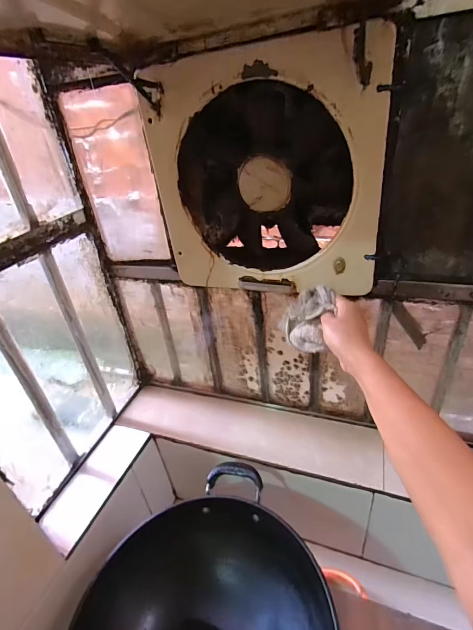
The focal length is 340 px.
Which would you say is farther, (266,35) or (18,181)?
(18,181)

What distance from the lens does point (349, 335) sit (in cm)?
41.6

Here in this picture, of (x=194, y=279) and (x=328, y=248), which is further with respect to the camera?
(x=194, y=279)

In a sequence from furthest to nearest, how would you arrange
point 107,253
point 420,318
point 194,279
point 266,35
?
point 107,253, point 194,279, point 420,318, point 266,35

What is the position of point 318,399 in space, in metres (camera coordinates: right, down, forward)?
(0.164, 0.169, 0.680)

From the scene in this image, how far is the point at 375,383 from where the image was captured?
14.86 inches

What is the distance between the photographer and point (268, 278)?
547mm

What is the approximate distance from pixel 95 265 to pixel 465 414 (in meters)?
0.72

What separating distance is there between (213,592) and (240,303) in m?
0.46

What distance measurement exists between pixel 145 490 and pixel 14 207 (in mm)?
571

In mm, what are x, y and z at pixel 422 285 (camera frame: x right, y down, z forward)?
(264, -42, 485)

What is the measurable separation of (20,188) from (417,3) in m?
0.54

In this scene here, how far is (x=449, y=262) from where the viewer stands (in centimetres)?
48.4

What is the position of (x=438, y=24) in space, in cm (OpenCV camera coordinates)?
(21.5, -30.9, 36.4)

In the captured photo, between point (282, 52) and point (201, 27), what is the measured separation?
9.6 centimetres

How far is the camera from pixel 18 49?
31.0 cm

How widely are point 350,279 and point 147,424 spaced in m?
0.52

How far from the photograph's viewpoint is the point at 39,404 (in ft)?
1.88

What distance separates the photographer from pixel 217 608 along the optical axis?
0.51m

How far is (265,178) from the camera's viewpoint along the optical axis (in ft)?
1.58

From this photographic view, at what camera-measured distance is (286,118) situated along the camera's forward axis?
479 millimetres

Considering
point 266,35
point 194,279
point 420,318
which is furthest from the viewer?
point 194,279

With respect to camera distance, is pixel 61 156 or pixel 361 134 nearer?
pixel 361 134
